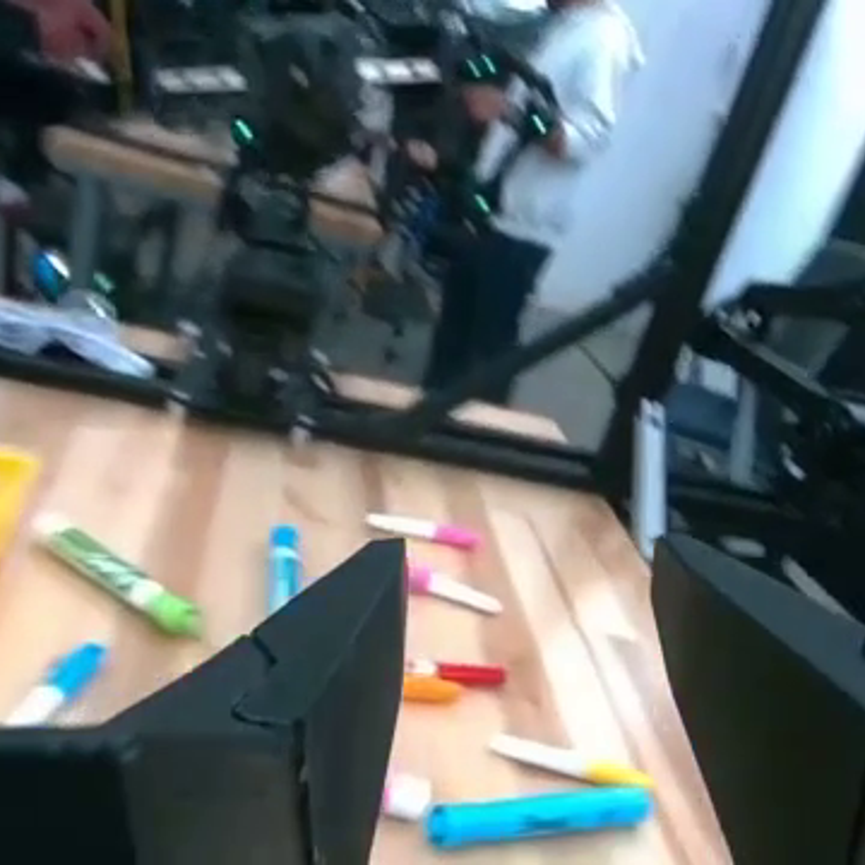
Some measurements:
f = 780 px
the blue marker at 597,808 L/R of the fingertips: right
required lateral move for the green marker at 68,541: left
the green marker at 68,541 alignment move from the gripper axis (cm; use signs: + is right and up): (-24.6, -15.6)
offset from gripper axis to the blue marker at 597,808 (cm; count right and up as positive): (5.5, -25.1)
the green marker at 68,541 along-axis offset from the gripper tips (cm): 31.1
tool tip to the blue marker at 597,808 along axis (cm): 20.6
